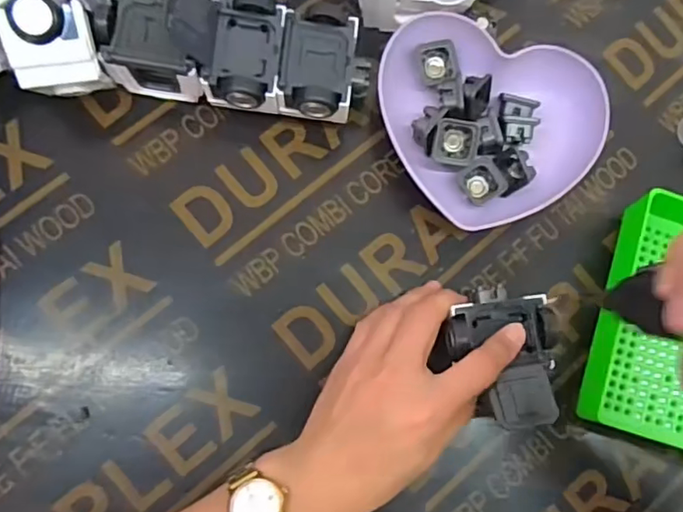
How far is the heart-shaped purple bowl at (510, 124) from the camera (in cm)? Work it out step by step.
Endpoints: (381, 119), (610, 119)
True size ≈ 14.7 cm
Size in pixels = 610 - 381 = 229 px
Focal length ≈ 570 px
Depth = focal length · true size / size in pixels = 570 · 14.7 / 229 = 36.6 cm
